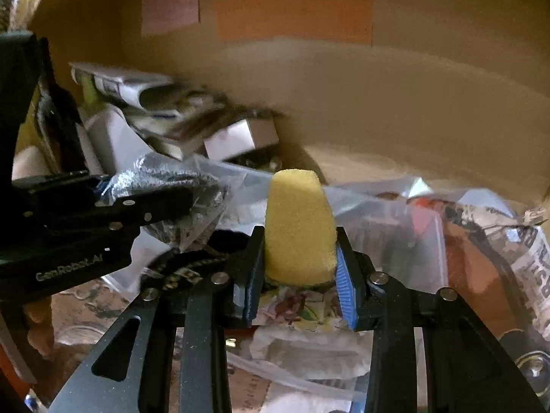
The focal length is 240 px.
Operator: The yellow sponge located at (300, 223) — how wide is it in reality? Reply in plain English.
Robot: A grasp on the yellow sponge located at (300, 223) requires a jaw opening of about 3.5 centimeters.
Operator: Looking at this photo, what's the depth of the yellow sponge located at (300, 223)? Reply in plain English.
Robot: The range from the camera to the yellow sponge located at (300, 223) is 11.7 centimeters.
